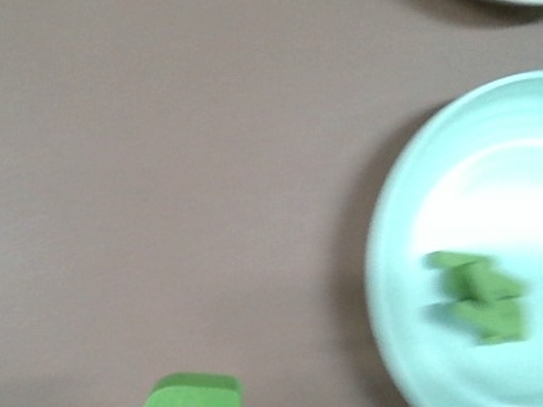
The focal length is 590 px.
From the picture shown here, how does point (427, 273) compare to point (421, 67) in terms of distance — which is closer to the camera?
point (427, 273)

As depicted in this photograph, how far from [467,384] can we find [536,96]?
0.146 m

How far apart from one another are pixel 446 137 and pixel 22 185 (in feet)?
0.657

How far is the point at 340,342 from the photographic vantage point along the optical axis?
0.948 ft

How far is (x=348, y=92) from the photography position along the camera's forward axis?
0.304 metres

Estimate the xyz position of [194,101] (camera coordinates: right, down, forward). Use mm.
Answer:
(-38, -49, 290)

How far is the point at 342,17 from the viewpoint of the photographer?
1.012ft

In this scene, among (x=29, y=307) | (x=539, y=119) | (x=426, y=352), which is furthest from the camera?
(x=539, y=119)

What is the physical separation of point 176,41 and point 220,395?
19.8 centimetres

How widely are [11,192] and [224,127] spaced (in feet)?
0.346

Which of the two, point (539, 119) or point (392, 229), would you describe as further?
point (539, 119)

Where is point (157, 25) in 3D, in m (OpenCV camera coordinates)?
(-0.055, -0.086, 0.291)

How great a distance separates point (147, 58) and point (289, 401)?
0.589 feet

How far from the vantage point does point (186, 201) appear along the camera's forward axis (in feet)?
0.930

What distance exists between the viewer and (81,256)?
0.891 ft

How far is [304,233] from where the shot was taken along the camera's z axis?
11.49 inches

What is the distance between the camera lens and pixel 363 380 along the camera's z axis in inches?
11.38

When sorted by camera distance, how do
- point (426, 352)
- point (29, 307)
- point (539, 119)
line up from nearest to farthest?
1. point (29, 307)
2. point (426, 352)
3. point (539, 119)

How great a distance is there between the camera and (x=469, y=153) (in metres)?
0.299

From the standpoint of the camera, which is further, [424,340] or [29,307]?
[424,340]

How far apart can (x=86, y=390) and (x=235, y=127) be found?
14.5 centimetres

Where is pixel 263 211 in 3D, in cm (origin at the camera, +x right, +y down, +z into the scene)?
(-0.5, 0.4, 29.0)

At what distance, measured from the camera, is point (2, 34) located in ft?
0.909
